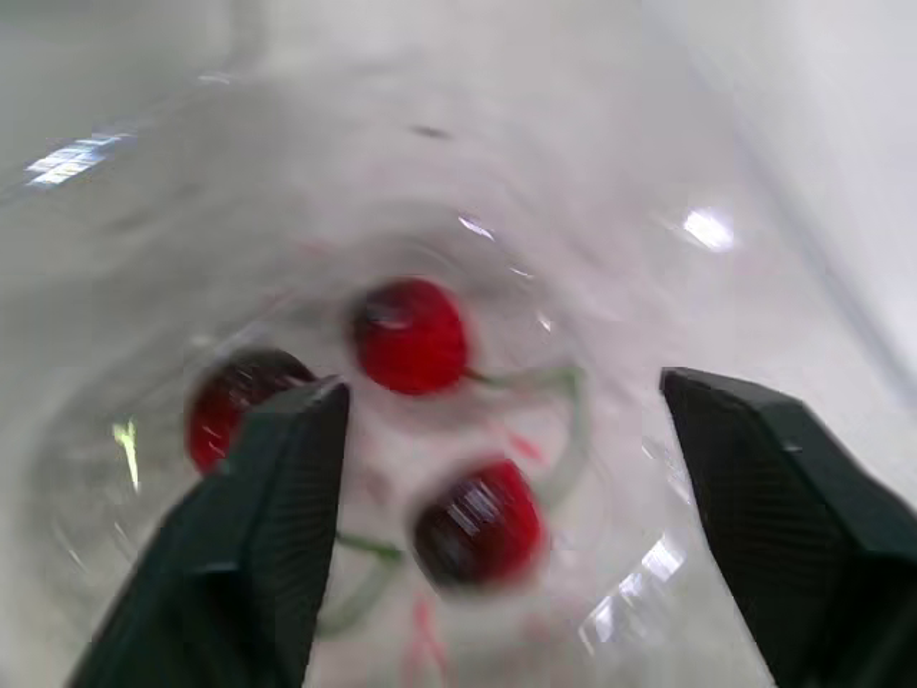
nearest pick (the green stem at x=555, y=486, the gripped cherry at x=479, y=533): The gripped cherry.
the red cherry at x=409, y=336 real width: 0.03 meters.
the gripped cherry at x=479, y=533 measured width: 0.03 meters.
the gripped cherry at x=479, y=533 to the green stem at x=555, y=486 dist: 0.03 meters.
